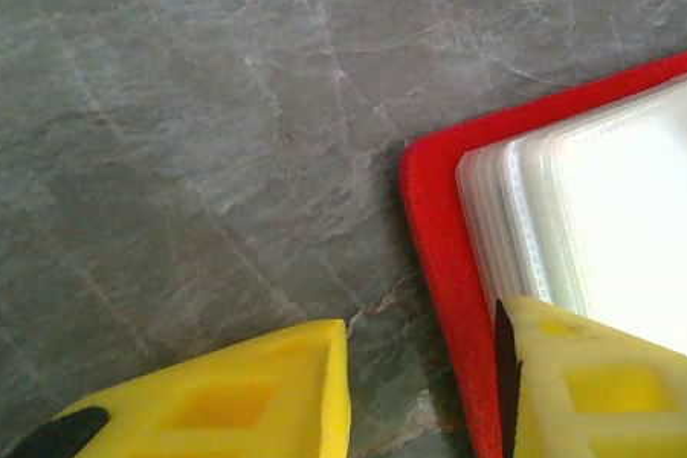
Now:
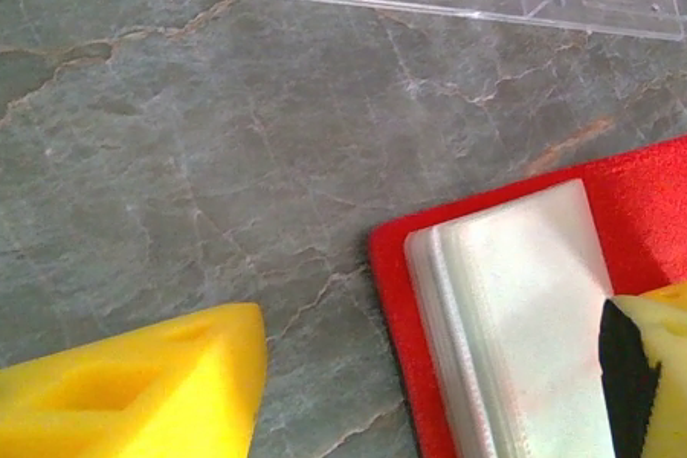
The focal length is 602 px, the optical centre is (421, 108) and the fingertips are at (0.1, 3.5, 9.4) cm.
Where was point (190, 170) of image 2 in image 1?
[329, 13]
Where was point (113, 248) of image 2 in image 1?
[230, 117]
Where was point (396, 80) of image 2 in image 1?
out of view
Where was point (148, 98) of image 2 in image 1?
out of view
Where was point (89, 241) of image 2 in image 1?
[196, 106]
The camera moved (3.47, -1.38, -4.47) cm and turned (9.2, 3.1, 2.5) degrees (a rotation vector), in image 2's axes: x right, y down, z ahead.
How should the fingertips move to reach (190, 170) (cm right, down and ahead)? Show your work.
Match in image 1: (329, 13)
Lens distortion: small
Corrected for the turn = (329, 13) rotated by (-9.2, -3.1, -2.5) degrees = (295, 115)
Shift in x = 295 − 190 = 105 px
Pixels from centre = 295 − 421 = -126 px
Depth = (focal length × move right − pixels from centre × move ahead) ÷ shift = (602 × 3.47 − (-126) × (-4.47)) ÷ 105 = (2088.94 − 563.22) ÷ 105 = 1525.72 ÷ 105 = 14.5 cm
Right of the camera = (x − centre x) × depth ÷ focal length = (190 − 421) × 14.5 ÷ 602 = -5.6 cm
Down from the camera = (y − centre y) × depth ÷ focal length = (170 − 108) × 14.5 ÷ 602 = 1.5 cm
Offset = (right, down, depth) − fingertips = (-5.6, 1.5, 14.5) − (0.1, 3.5, 9.4) = (-5.7, -2.0, 5.1) cm
Is that point where the fingertips would close? no
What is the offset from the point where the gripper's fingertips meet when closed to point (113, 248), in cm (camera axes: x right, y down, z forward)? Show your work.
Match in image 1: (230, 117)
Lens distortion: small
Corrected for the turn = (230, 117) rotated by (-9.2, -3.1, -2.5) degrees = (193, 225)
Shift in x = 193 − 113 = 80 px
Pixels from centre = 193 − 421 = -228 px
Depth = (focal length × move right − pixels from centre × move ahead) ÷ shift = (602 × 3.47 − (-228) × (-4.47)) ÷ 80 = (2088.94 − 1019.16) ÷ 80 = 1069.78 ÷ 80 = 13.4 cm
Right of the camera = (x − centre x) × depth ÷ focal length = (113 − 421) × 13.4 ÷ 602 = -6.9 cm
Down from the camera = (y − centre y) × depth ÷ focal length = (248 − 108) × 13.4 ÷ 602 = 3.1 cm
Offset = (right, down, depth) − fingertips = (-6.9, 3.1, 13.4) − (0.1, 3.5, 9.4) = (-7.0, -0.4, 4.0) cm
Is that point where the fingertips would close? no
